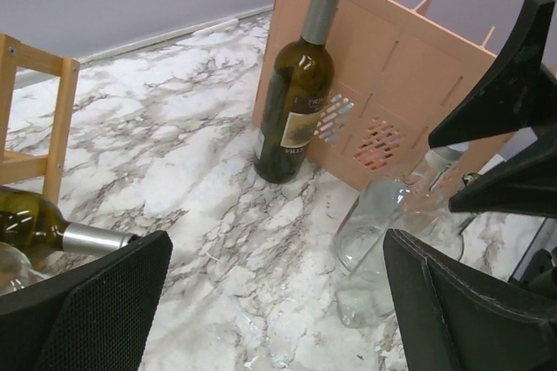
Someone wants to drag the bottle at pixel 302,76 to the wooden wine rack at pixel 2,166. Do they drag it right or left in the picture? left
Is a 70 centimeters forward movement of the gripper going to undershoot the bottle with the fingertips? Answer yes or no. No
Which direction on screen, down or up, brings the bottle to the wooden wine rack at pixel 2,166? down
After the gripper moves 5.4 centimeters in its pointing direction, are the fingertips short of the point level with the wooden wine rack at pixel 2,166? Answer yes or no. Yes
